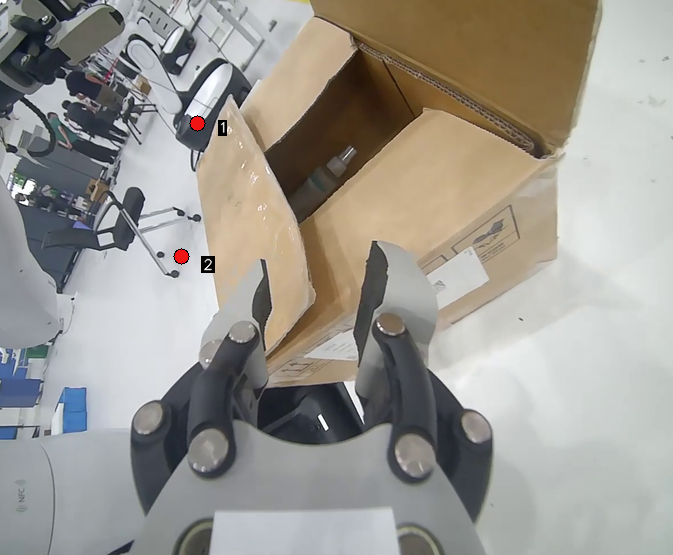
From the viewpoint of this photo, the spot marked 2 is 6.7 feet away.
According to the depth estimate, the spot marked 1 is 6.0 feet from the camera.
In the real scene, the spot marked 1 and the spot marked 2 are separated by 3.3 feet, point to point.
